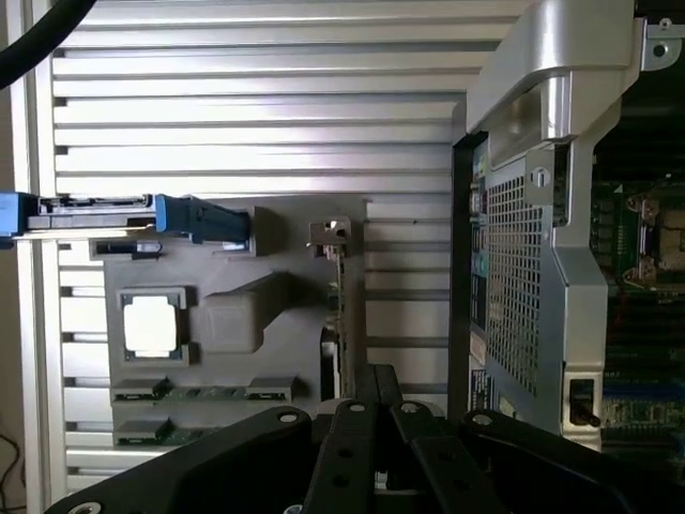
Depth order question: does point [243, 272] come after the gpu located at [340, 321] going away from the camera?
yes

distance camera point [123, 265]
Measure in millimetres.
approx. 350 mm

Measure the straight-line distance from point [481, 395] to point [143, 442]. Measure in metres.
approx. 0.272 m

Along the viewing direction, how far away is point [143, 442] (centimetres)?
approx. 33.5 cm

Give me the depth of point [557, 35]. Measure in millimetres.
approx. 170 mm

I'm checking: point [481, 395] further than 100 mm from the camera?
yes

